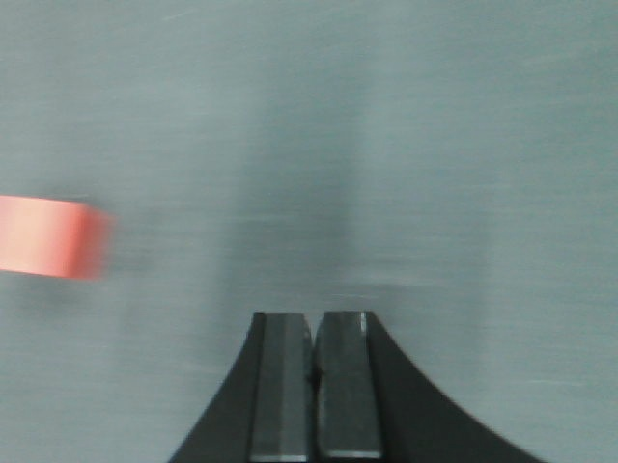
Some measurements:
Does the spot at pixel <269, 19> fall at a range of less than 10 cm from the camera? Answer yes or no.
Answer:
No
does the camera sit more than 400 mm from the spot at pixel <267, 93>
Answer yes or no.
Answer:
No
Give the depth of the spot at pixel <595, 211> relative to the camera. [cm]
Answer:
22.4
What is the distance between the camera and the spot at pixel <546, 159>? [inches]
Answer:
9.1
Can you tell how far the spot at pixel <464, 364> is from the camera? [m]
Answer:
0.214
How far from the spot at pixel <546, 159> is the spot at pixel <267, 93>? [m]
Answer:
0.143
